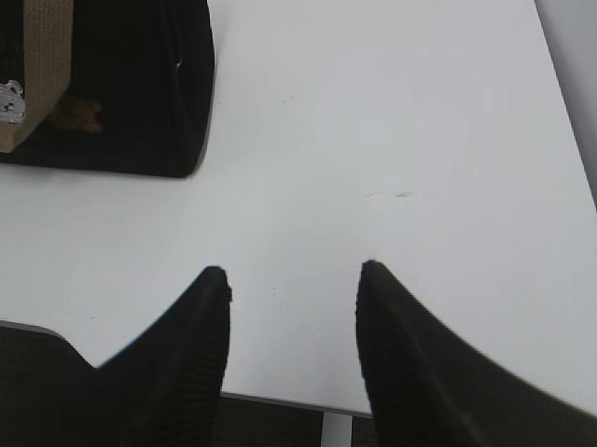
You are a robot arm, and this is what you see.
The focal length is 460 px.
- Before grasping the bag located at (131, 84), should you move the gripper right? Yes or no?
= no
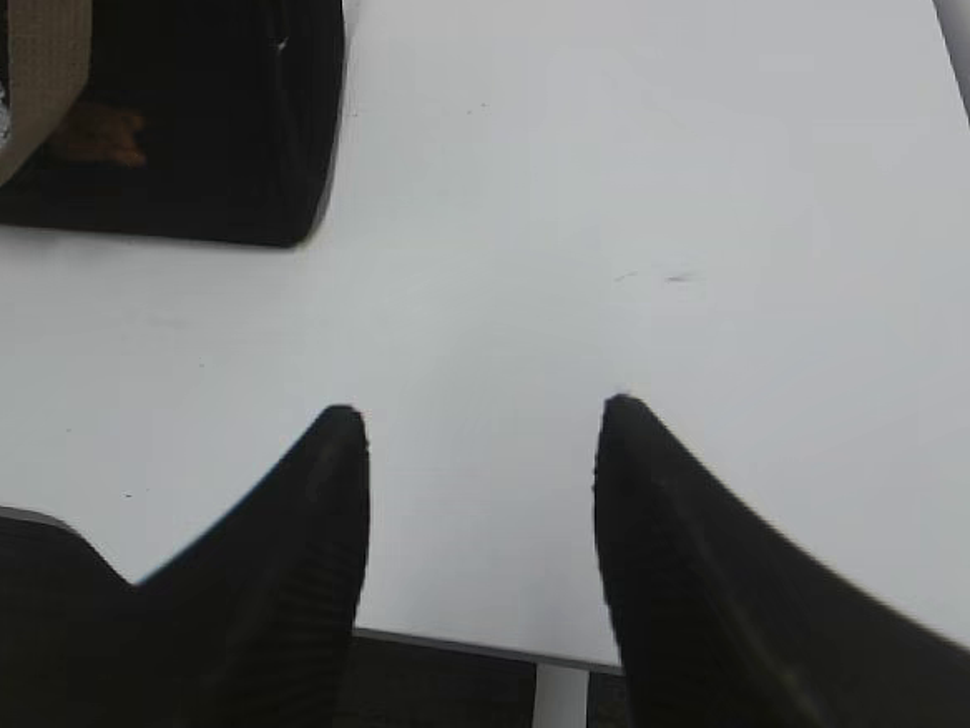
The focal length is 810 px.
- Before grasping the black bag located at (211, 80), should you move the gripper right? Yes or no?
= no
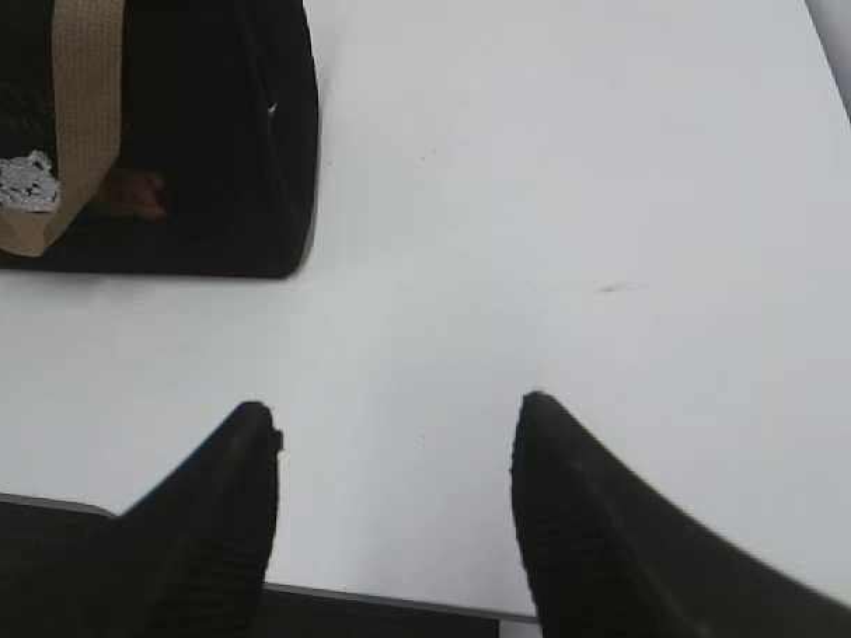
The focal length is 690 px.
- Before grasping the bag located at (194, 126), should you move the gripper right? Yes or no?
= no
